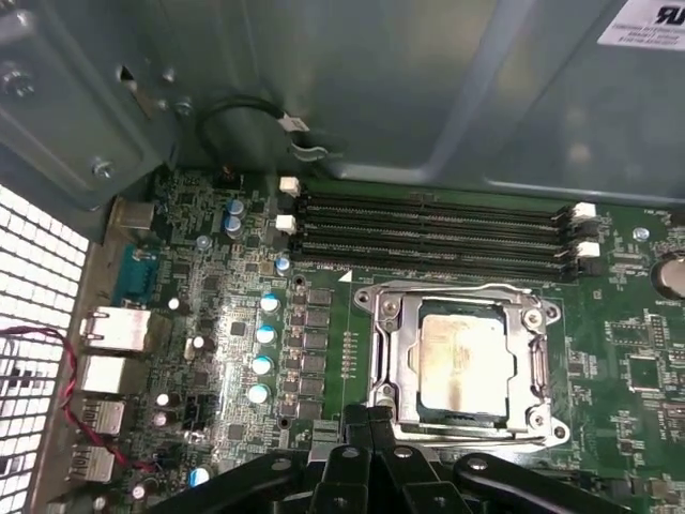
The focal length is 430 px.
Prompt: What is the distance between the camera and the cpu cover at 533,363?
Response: About 198 millimeters

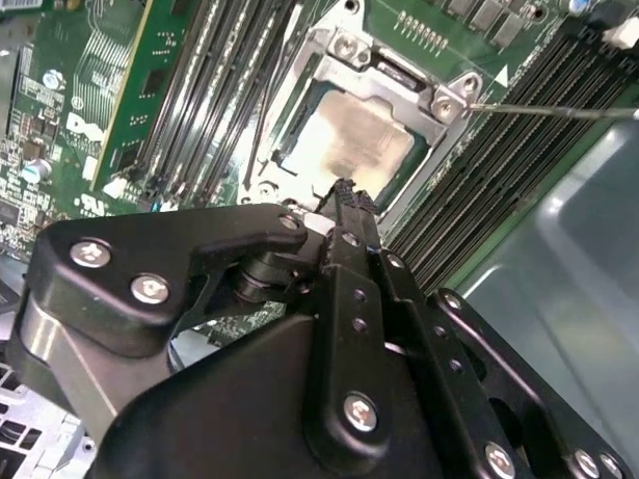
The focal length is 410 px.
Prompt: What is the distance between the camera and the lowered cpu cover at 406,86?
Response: About 161 millimeters

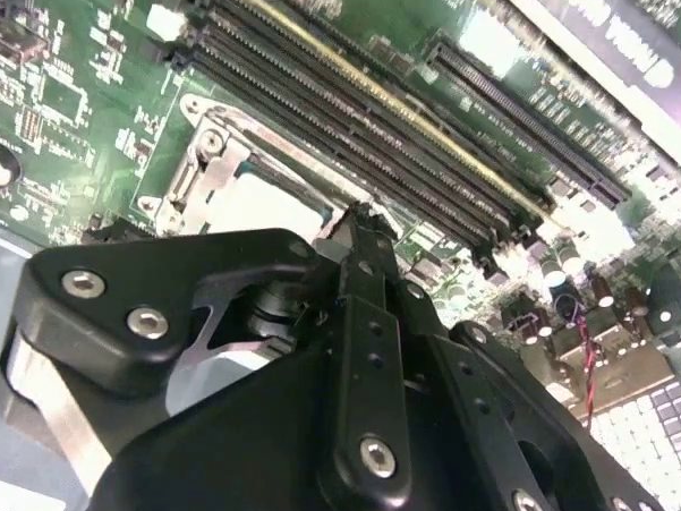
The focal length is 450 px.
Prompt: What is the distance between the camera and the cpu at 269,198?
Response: About 181 millimeters

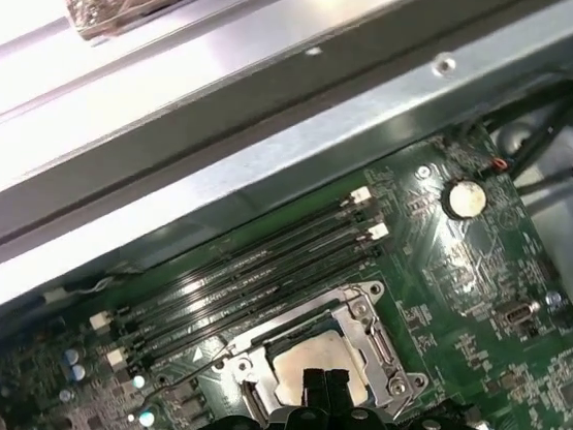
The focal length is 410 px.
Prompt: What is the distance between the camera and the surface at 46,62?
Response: About 259 millimeters

